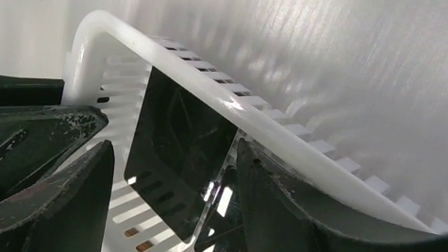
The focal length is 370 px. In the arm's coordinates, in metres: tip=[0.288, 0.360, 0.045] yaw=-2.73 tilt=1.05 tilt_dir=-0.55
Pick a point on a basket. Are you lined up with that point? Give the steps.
Basket: pixel (166, 64)
Where the gripper would land if lowered straight down: (214, 142)
Offset right in the image: about 0.010 m, ignoring height (the point only appears left of the landing spot because of the viewpoint)
Offset up in the image: about 0.034 m
Image right, in the arm's axes = (cos(yaw), sin(yaw)) = (cos(-2.73), sin(-2.73)) = (-0.916, -0.400)
Image up, in the arm's axes = (-sin(yaw), cos(yaw)) = (0.400, -0.916)
Move = offset right * image right + offset up * image up = 0.010 * (-0.916, -0.400) + 0.034 * (0.400, -0.916) = (0.004, -0.035) m
New position = tip + move = (0.288, 0.360) + (0.004, -0.035) = (0.292, 0.325) m
Distance to move = sqrt(0.004^2 + (-0.035)^2) = 0.035 m
Lined up (within 0.02 m)? 0.035 >= 0.02, so no
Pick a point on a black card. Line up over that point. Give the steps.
Black card: pixel (176, 129)
Where the gripper would land if lowered straight down: (214, 142)
Offset right in the image: about -0.025 m
Offset up in the image: about 0.002 m
Image right, in the arm's axes = (cos(yaw), sin(yaw)) = (cos(-2.73), sin(-2.73)) = (-0.916, -0.400)
Image up, in the arm's axes = (-sin(yaw), cos(yaw)) = (0.400, -0.916)
Move = offset right * image right + offset up * image up = -0.025 * (-0.916, -0.400) + 0.002 * (0.400, -0.916) = (0.024, 0.008) m
New position = tip + move = (0.288, 0.360) + (0.024, 0.008) = (0.312, 0.368) m
Distance to move = sqrt(0.024^2 + 0.008^2) = 0.025 m
Lined up before the move (within 0.02 m)? 0.025 >= 0.02, so no
